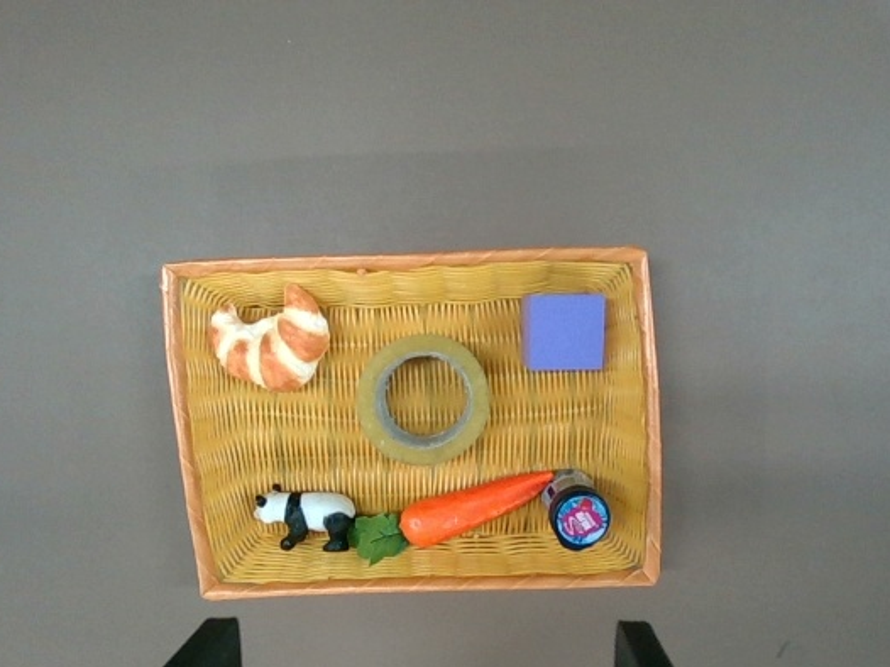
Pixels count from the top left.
- Which lateral direction in the image, right or left, should the small bottle be shifted to align with the gripper? Return JSON.
- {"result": "left"}
- Regarding the picture, is the carrot down or up from the croissant? Return JSON.
- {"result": "down"}
- Determine whether the croissant lies to the left or right of the gripper fingers in image coordinates. Return JSON.
- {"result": "left"}
- If the robot picked up the tape, would it need to carry it left or right to reach the croissant? Return JSON.
- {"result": "left"}
